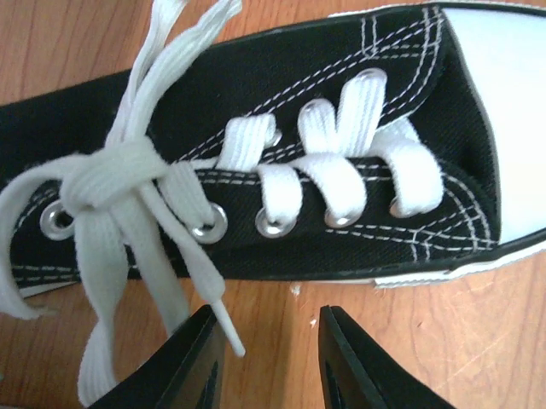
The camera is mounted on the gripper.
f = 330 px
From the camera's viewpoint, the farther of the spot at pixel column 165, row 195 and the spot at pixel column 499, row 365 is the spot at pixel column 499, row 365.
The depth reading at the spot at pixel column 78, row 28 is 14 cm.
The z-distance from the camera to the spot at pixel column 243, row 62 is 11 cm.
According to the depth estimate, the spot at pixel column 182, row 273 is 8 cm from the camera.
